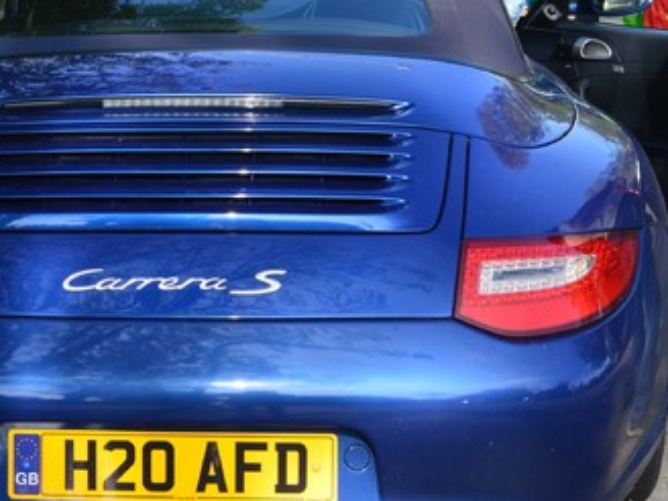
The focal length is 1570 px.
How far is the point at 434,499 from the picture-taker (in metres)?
2.90

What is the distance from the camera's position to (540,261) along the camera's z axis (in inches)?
117

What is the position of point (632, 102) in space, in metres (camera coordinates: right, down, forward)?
(0.93, -0.46, 5.00)

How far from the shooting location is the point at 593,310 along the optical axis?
3.00m

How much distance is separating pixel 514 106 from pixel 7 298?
1.22 m

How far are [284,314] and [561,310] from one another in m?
0.52

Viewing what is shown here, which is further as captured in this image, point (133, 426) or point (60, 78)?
point (60, 78)

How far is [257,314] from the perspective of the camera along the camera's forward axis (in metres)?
2.84

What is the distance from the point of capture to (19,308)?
284cm

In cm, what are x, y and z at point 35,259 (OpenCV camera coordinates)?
(-55, 2, 289)

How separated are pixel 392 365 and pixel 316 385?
0.14m

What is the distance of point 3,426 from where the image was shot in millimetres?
2835

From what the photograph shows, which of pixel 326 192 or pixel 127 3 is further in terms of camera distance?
pixel 127 3

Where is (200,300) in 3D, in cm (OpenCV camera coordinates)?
(-24, 9, 284)

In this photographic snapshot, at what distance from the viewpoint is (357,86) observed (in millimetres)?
3393

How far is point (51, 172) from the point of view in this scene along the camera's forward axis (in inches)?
120

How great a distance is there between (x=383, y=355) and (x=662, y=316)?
692mm

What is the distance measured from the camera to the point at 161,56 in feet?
11.7

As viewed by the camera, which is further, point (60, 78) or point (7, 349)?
point (60, 78)

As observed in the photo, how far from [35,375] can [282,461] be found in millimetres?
471

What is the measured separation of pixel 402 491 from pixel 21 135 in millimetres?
1055
